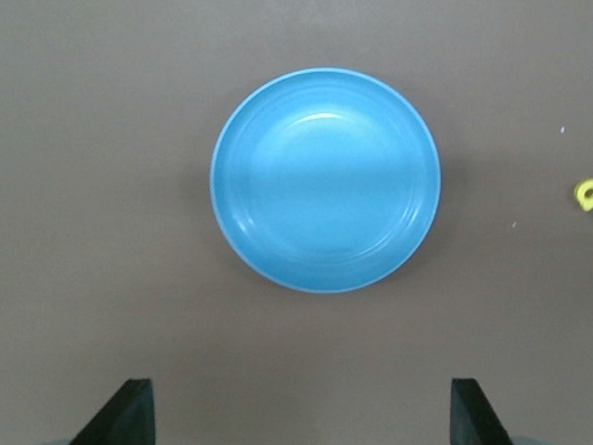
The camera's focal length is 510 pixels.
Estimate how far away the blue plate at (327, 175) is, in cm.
43.7
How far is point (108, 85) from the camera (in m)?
0.432
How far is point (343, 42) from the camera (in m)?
0.431
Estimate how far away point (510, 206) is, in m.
0.468
